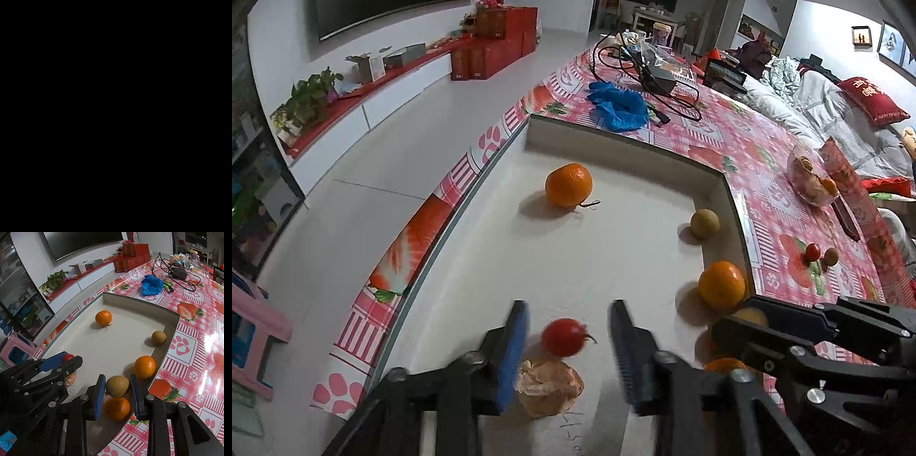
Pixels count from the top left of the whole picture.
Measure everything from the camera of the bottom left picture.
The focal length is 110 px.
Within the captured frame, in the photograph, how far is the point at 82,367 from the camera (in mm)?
194

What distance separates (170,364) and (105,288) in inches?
10.92

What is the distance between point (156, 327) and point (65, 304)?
1.507 m

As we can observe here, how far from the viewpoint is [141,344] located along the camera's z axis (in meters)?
0.193

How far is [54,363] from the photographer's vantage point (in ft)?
0.497

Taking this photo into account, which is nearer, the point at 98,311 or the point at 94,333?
the point at 94,333

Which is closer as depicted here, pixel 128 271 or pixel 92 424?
pixel 92 424

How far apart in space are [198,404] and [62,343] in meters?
0.304

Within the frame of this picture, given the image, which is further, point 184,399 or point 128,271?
point 128,271

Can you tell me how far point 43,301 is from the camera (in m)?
1.092

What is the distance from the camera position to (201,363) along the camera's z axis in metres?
0.142

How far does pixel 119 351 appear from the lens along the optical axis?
19.5cm

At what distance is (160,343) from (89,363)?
13.5cm

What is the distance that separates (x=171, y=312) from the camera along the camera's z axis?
184mm

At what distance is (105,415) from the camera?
0.138m

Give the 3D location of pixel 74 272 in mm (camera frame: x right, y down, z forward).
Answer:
(-657, -1213, 1432)

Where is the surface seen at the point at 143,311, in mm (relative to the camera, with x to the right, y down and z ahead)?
(71, -75, 232)
